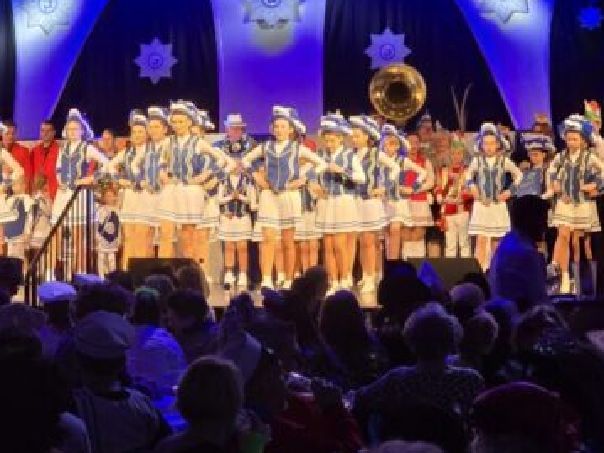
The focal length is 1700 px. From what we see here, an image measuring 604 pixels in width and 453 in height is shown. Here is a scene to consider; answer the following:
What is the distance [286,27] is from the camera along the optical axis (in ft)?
76.8

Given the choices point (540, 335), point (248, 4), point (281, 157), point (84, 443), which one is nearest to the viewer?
point (84, 443)

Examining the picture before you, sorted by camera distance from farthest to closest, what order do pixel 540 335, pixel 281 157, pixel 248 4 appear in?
pixel 248 4
pixel 281 157
pixel 540 335

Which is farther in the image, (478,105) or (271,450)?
(478,105)

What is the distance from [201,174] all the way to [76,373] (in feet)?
42.3

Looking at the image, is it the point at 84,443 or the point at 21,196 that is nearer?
the point at 84,443

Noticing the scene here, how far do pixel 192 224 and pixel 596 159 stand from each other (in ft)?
15.2

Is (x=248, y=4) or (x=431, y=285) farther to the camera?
(x=248, y=4)

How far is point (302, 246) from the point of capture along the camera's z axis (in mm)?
20423

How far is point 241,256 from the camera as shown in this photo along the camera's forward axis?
2007 centimetres

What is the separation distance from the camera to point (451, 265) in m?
14.2

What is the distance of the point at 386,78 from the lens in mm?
22728

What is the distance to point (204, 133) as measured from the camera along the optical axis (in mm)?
19972

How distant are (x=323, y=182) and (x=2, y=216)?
13.6 feet

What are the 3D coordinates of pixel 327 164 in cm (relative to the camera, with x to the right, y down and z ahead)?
(29, -71, 1954)

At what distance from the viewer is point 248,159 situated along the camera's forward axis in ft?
64.7

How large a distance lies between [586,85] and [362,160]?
14.1 ft

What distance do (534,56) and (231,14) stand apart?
4227 mm

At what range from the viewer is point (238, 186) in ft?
65.0

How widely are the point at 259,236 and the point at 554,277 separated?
347cm

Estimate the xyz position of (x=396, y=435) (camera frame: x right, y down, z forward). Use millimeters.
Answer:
(246, 546, 4505)

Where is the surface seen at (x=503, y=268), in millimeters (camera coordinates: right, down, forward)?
(1002, 208, 8555)

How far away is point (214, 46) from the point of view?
23.9m
